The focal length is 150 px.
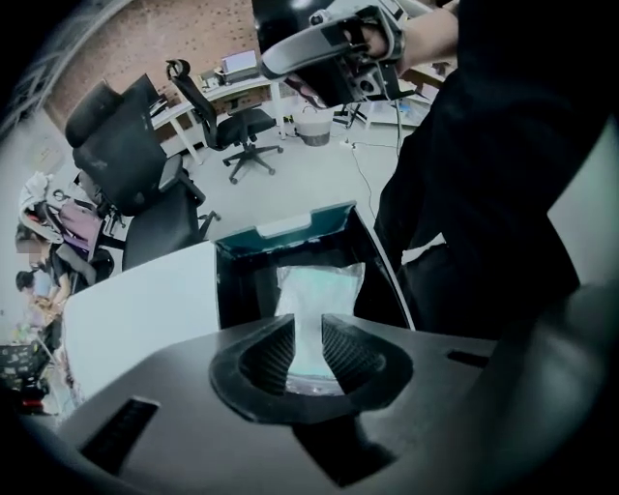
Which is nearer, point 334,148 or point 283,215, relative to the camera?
point 283,215

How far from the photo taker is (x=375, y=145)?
149.3cm

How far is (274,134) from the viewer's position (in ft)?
5.310

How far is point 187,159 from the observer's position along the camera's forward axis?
1590mm

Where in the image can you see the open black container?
(243,285)

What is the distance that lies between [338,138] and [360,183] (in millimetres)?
808

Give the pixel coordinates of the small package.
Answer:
(318, 289)

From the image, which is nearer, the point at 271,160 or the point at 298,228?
the point at 298,228

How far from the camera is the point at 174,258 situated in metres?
0.157

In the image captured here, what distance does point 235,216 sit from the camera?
1137 mm

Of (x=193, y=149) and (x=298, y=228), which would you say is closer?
(x=298, y=228)

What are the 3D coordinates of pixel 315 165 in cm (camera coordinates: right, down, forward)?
(7.2, -80.4, 134.0)

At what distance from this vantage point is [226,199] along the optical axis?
3.978ft

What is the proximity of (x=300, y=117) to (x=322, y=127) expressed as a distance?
9.96 inches

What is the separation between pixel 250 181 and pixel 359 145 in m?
1.317

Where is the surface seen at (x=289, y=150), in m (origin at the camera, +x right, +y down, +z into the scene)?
(-0.211, -1.082, 1.458)

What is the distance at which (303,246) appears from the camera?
0.155 meters

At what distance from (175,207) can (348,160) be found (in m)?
1.522

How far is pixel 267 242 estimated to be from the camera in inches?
5.51
